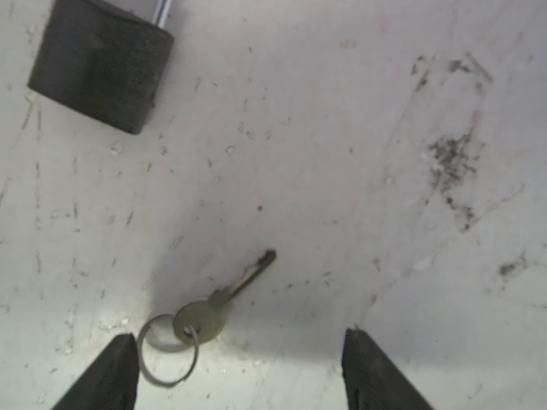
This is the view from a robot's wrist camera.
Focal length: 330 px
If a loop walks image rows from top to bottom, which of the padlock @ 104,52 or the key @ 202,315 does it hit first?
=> The padlock.
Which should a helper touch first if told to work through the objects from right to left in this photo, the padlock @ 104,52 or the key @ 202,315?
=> The key.
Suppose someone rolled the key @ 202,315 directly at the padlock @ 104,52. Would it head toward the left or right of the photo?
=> Left.
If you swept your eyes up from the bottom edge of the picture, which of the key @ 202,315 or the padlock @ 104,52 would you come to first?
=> The key.
